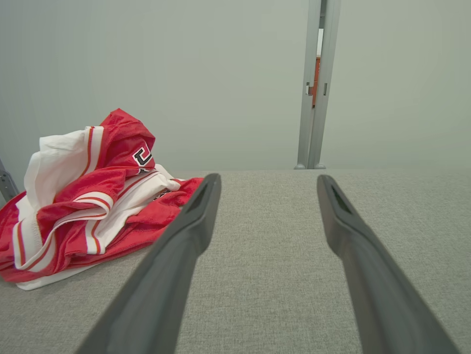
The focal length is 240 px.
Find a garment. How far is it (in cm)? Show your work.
Location: (94, 178)
Opposite edges: (56, 135), (104, 260)
Size in the image = √((104 - 56)² + (260 - 135)²) = 134 px
Actual size ≈ 14.8 cm
Distance = focal length · actual size / size in the image = 240 · 14.8 / 134 = 26.5 cm
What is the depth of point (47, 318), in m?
0.210
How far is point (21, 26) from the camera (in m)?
0.578
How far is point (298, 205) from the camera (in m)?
0.356
